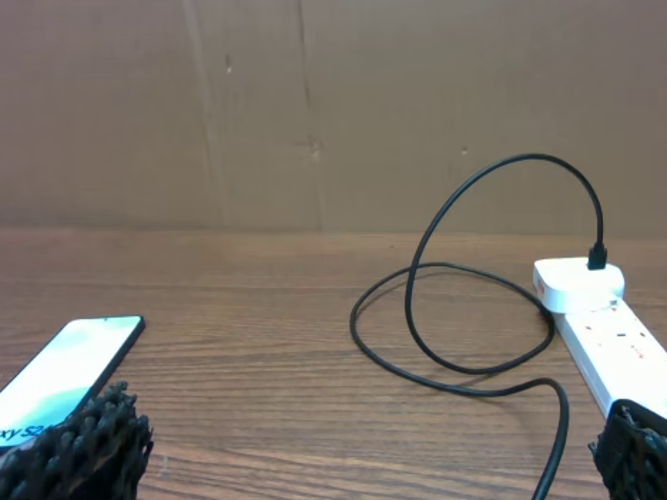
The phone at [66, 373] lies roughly 39 cm from the fingertips.
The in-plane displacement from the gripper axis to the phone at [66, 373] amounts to 26 cm left and 18 cm down.
